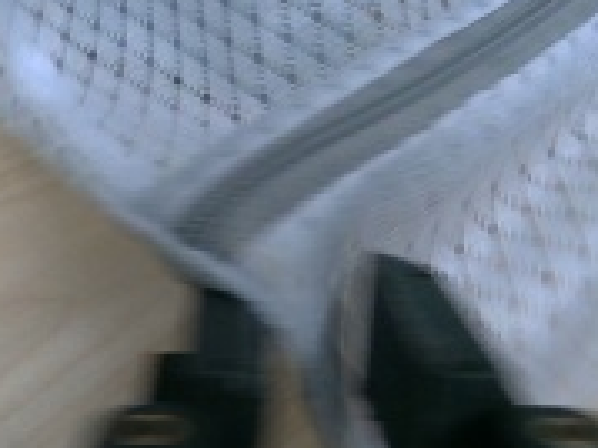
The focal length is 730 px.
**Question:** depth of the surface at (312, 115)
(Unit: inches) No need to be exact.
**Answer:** The surface at (312, 115) sits about 6 in away.

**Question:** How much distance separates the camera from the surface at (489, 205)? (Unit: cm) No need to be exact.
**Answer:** Around 15 cm.

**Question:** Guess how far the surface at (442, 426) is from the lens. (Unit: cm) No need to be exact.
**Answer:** About 8 cm.

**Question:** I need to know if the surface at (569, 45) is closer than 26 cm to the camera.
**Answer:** Yes

